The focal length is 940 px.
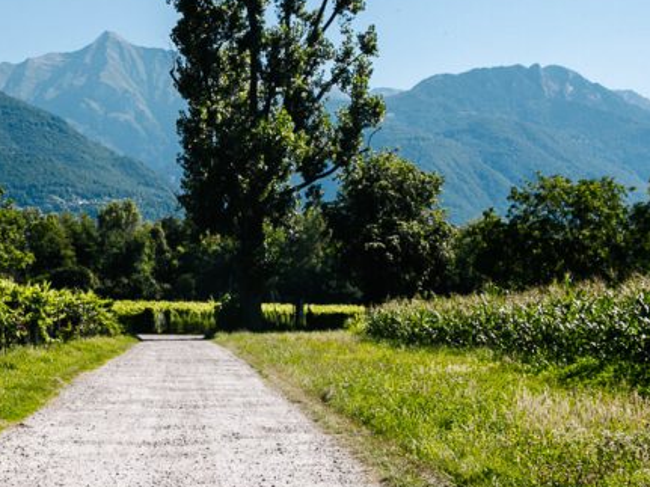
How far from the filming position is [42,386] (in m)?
18.6

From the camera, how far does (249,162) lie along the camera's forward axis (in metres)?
50.7

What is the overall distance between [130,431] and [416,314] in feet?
84.4

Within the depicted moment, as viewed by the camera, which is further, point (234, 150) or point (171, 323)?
point (171, 323)

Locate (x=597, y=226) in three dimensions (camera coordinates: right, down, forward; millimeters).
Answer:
(18741, -1364, 69342)

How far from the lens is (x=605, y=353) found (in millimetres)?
21699

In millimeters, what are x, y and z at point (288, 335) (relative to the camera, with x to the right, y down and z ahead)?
(-1982, 4735, 50018)

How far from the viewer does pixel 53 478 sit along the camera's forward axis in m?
9.54

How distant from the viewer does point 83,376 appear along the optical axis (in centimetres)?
2362

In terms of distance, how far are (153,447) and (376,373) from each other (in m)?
9.79

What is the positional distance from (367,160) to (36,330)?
31.9m

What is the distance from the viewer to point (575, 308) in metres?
24.7

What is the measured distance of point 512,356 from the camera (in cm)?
2601

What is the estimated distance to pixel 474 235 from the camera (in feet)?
238

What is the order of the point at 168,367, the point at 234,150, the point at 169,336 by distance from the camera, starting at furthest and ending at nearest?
the point at 169,336
the point at 234,150
the point at 168,367

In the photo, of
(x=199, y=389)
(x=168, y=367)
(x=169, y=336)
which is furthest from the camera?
(x=169, y=336)

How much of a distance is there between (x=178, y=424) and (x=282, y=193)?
3986 centimetres

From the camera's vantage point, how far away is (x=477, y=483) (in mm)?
9443

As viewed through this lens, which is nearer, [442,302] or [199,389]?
[199,389]

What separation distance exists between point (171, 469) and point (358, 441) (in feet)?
10.6

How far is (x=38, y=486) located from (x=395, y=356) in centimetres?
1840

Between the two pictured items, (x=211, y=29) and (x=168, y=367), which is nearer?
(x=168, y=367)

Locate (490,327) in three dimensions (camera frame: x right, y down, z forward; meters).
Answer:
(4.97, 2.51, 30.39)
